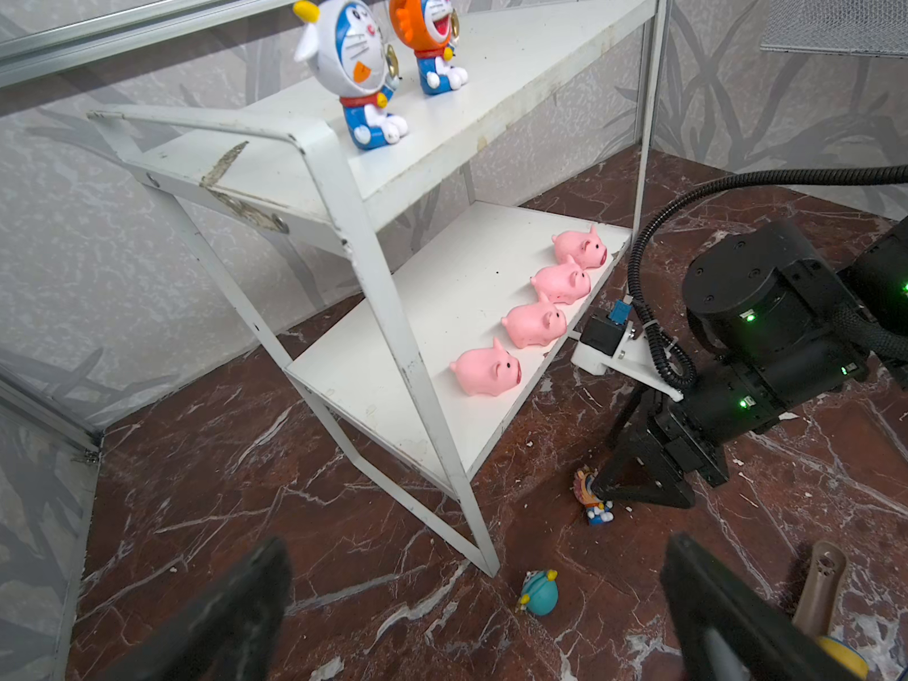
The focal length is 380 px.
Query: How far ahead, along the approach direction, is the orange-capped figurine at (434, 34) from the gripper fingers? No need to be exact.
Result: That'd be 15 cm.
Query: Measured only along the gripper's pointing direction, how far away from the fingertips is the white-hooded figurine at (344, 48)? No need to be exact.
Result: About 9 cm along the axis.
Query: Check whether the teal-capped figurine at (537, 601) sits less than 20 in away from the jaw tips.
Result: Yes
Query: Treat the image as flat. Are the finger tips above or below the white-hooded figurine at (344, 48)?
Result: In the image, the finger tips are below the white-hooded figurine at (344, 48).
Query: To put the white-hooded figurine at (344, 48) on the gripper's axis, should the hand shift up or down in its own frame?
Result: Shift up.
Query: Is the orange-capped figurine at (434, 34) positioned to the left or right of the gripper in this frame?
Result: I'm going with left.
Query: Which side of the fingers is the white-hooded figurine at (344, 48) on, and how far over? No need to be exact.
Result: About 4 cm to the left, I think.
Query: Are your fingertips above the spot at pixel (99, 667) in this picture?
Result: Yes.
